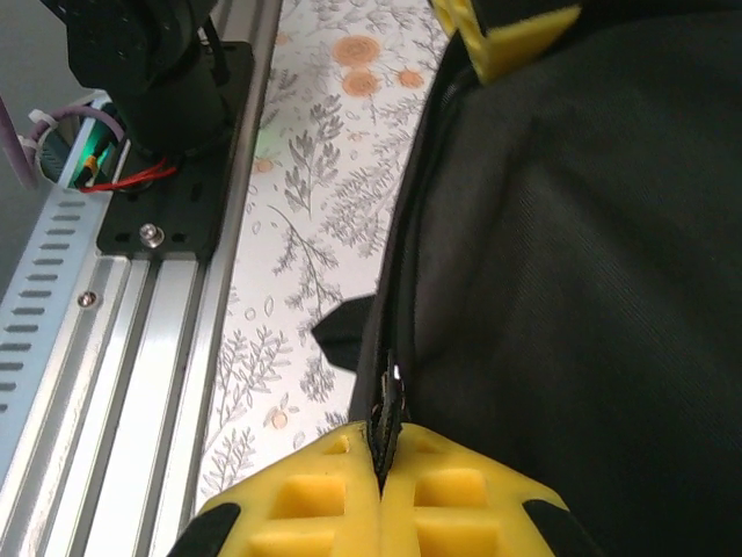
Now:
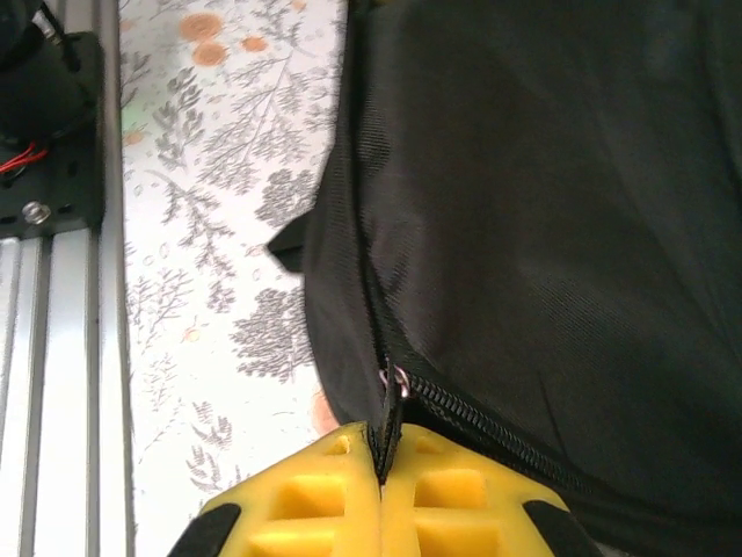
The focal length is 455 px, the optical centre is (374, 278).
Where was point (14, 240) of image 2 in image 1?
[125, 259]
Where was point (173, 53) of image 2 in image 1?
[322, 77]
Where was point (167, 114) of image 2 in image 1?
[303, 144]
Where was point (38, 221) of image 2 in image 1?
[152, 245]
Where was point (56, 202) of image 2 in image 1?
[172, 227]
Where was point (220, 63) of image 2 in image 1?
[370, 95]
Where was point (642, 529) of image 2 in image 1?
out of view
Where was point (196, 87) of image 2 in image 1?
[339, 119]
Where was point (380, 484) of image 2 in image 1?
on the gripper
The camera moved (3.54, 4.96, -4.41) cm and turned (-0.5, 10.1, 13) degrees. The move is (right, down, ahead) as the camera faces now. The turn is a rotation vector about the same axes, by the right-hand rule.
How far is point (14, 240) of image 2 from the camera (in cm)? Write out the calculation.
Same point in image 1: (125, 259)
Lens distortion: small
Without the rotation = (125, 259) rotated by (0.5, -10.1, -13) degrees = (11, 326)
Shift in y = 326 − 240 = 86 px
Pixels from centre = 326 − 278 = 48 px
Depth = (focal length × move down − pixels from centre × move ahead) ÷ shift = (455 × 4.96 − 48 × (-4.41)) ÷ 86 = (2256.8 − (-211.68)) ÷ 86 = 2468.48 ÷ 86 = 28.7 cm
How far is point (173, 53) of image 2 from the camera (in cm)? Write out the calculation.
Same point in image 1: (322, 77)
Lens distortion: small
Without the rotation = (322, 77) rotated by (0.5, -10.1, -13) degrees = (191, 90)
Shift in y = 90 − 53 = 37 px
Pixels from centre = 90 − 278 = -188 px
Depth = (focal length × move down − pixels from centre × move ahead) ÷ shift = (455 × 4.96 − (-188) × (-4.41)) ÷ 37 = (2256.8 − 829.08) ÷ 37 = 1427.72 ÷ 37 = 38.6 cm
